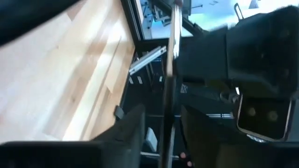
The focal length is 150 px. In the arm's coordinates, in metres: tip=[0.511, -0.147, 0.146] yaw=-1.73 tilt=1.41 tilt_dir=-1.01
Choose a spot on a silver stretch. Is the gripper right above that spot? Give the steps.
Silver stretch: pixel (172, 51)
Spot straight below the gripper: (3, 118)
Offset right in the picture ≈ -0.020 m, ignoring height (the point only appears right of the landing spot because of the viewpoint)
Offset up in the picture ≈ 0.036 m
Picture right, in the arm's axes = (cos(yaw), sin(yaw)) = (cos(-1.73), sin(-1.73)) = (-0.159, -0.987)
Picture up, in the arm's axes = (-sin(yaw), cos(yaw)) = (0.987, -0.159)
Move = offset right × picture right + offset up × picture up = -0.020 × (-0.159, -0.987) + 0.036 × (0.987, -0.159) = (0.039, 0.014) m
New position = tip + move = (0.511, -0.147) + (0.039, 0.014) = (0.550, -0.133) m
Distance to move = √(0.039² + 0.014²) = 0.041 m
Lined up (within 0.02 m)? 0.041 ≥ 0.02, so no
